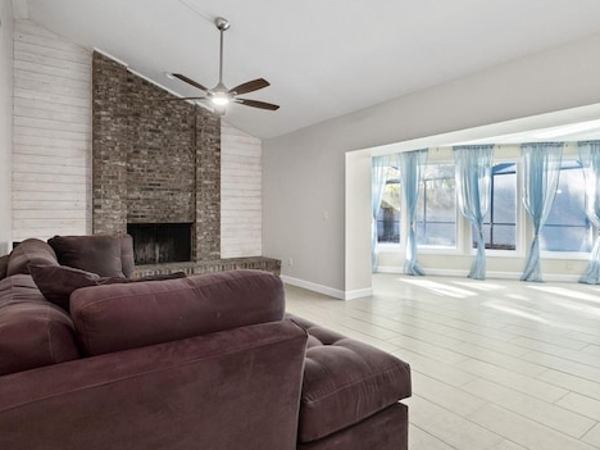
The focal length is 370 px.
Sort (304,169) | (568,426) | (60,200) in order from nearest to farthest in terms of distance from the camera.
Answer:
(568,426) → (60,200) → (304,169)

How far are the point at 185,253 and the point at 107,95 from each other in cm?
282

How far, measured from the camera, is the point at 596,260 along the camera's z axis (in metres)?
6.97

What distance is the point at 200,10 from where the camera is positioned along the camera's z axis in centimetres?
361

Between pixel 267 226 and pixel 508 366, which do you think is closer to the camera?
pixel 508 366

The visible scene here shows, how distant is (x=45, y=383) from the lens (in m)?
0.84

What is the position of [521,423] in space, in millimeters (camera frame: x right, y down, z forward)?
(1284, 1169, 2356)

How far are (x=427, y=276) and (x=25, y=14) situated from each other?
7918mm

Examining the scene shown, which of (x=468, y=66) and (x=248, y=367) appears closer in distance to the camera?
(x=248, y=367)

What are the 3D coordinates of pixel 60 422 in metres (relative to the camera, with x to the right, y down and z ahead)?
(-0.58, 0.48, 0.84)

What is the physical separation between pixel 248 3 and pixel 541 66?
2654mm

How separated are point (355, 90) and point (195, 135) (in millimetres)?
2937

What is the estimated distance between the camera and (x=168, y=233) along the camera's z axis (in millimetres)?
6123

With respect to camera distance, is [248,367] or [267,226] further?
[267,226]

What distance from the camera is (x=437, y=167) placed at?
786 cm

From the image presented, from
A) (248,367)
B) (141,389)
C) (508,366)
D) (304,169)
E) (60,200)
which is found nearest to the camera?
(141,389)

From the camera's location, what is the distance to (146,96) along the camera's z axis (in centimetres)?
560

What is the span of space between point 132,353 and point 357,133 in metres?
4.53

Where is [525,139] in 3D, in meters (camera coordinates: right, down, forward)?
(3.90, -1.52, 6.87)

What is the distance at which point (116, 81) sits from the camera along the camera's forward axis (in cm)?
523

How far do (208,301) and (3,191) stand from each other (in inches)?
145

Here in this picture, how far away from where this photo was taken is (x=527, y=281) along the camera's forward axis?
7136mm

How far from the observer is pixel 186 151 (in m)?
6.07
